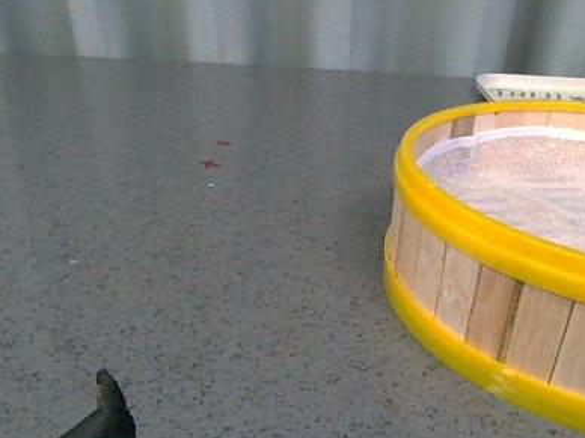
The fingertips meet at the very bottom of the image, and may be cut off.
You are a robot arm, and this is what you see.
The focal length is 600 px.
Need the left-right offset of the steamer basket located at [569, 333] wrt the fingertips. Use inches. No need to be exact. Say it as you would aloud.
Three inches to the right.

Tell me how far into the scene the steamer basket located at [569, 333] sits, measured from the camera. Use inches. No need to be exact. Say it as you would aloud.
Eight inches.

